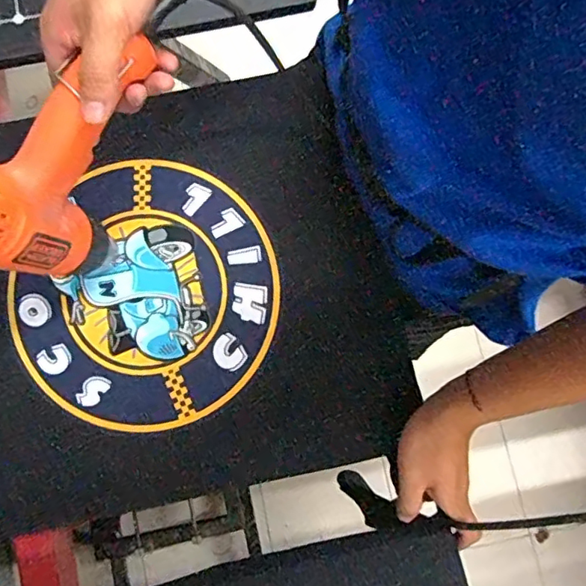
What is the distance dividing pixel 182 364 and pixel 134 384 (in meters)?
0.050

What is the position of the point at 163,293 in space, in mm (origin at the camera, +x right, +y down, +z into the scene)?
(-129, 1, 526)

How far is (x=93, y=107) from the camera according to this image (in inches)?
12.35

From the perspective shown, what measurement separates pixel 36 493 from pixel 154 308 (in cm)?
20.1

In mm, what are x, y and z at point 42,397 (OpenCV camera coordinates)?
(-242, 100, 502)

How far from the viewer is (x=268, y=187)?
0.543 meters

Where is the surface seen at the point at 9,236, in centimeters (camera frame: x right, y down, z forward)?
(-18.2, -3.6, 33.0)

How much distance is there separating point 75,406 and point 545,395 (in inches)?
16.21

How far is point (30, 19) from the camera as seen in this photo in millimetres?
563

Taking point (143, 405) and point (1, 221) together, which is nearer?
point (1, 221)

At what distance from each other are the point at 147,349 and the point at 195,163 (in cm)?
19.5

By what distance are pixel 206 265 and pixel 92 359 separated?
0.144 m

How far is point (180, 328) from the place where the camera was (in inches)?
20.62

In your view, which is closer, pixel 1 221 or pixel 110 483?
pixel 1 221

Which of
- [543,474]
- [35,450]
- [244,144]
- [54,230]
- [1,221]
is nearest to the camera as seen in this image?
[1,221]

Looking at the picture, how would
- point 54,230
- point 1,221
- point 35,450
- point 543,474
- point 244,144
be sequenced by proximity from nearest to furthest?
point 1,221, point 54,230, point 35,450, point 244,144, point 543,474

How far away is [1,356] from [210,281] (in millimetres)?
216

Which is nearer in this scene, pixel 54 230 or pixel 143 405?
pixel 54 230

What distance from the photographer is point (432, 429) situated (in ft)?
1.601

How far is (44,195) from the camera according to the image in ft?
1.127

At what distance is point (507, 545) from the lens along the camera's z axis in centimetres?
146.8

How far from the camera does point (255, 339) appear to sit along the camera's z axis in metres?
0.528

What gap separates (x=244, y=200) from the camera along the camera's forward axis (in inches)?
21.46
